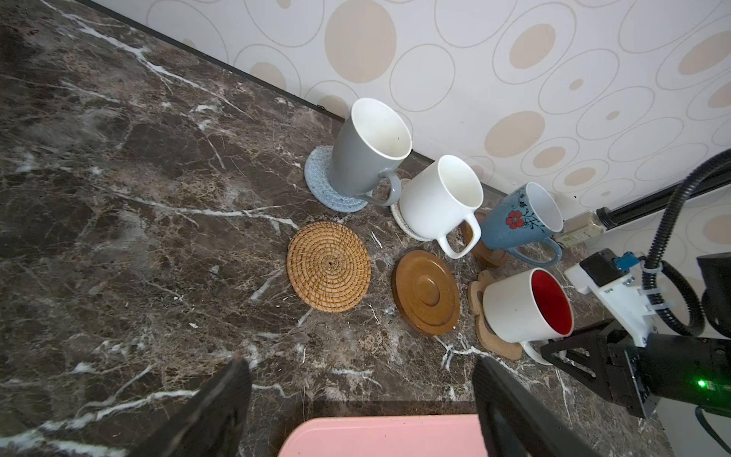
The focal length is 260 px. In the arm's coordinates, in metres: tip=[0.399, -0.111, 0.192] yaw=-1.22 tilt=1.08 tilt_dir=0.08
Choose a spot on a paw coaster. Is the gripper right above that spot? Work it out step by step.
Paw coaster: pixel (496, 340)
Spot straight below the gripper: (268, 388)
Gap right in the picture ≈ 0.314 m
Gap up in the picture ≈ 0.059 m
Picture right, in the arm's axes = (cos(yaw), sin(yaw)) = (cos(-1.22), sin(-1.22)) = (0.344, -0.939)
Picture up, in the arm's axes = (-sin(yaw), cos(yaw)) = (0.939, 0.344)
Move = gap right × picture right + gap up × picture up = 0.314 × (0.344, -0.939) + 0.059 × (0.939, 0.344) = (0.163, -0.275) m
Target = tip + move = (0.399, -0.111) + (0.163, -0.275) = (0.562, -0.386) m
Length of the move = √(0.163² + (-0.275)²) = 0.320 m
Lined up (within 0.02 m)? 0.320 ≥ 0.02, so no
